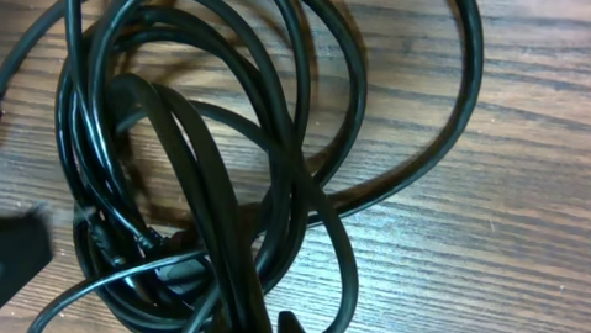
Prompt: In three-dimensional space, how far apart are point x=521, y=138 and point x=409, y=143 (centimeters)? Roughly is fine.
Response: about 3 centimeters

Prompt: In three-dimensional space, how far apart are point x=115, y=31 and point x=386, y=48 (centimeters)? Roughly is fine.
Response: about 8 centimeters

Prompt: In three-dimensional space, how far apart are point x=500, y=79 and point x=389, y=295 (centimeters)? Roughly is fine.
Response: about 9 centimeters

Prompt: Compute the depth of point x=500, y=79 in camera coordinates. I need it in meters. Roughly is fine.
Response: about 0.12 meters

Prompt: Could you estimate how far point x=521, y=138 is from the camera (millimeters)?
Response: about 128 millimeters

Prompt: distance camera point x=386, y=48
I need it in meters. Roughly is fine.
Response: about 0.12 meters

